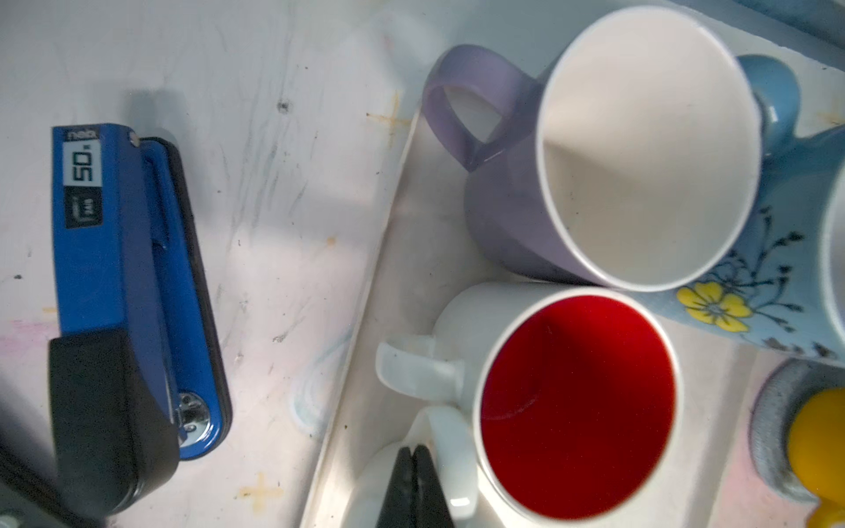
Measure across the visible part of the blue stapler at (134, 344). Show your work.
True size ≈ 14.1 cm
Edges: (113, 124), (149, 491)
Size in pixels = √((149 - 113)² + (491 - 124)²) = 369 px
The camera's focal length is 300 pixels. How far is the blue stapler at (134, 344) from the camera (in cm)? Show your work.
Distance = focal length · true size / size in pixels = 300 · 14.1 / 369 = 11.5 cm
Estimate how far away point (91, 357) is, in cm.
11.0
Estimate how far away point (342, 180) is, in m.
0.172
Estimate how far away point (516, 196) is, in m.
0.108
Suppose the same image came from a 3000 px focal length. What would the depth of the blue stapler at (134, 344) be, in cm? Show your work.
Distance = focal length · true size / size in pixels = 3000 · 14.1 / 369 = 114.6 cm
